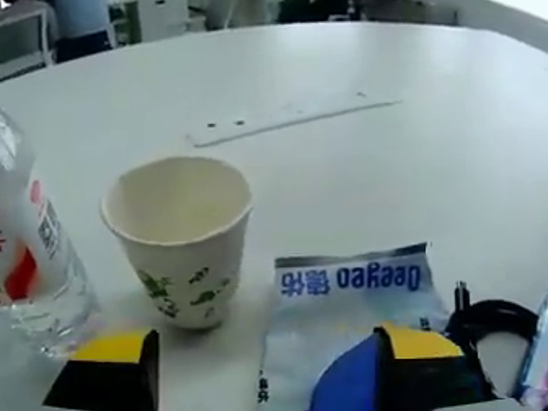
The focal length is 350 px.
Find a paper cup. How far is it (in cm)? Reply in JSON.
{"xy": [176, 212], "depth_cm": 19.2}
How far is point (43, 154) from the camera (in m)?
0.36
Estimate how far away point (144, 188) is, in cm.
18.1
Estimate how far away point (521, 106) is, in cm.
49.4
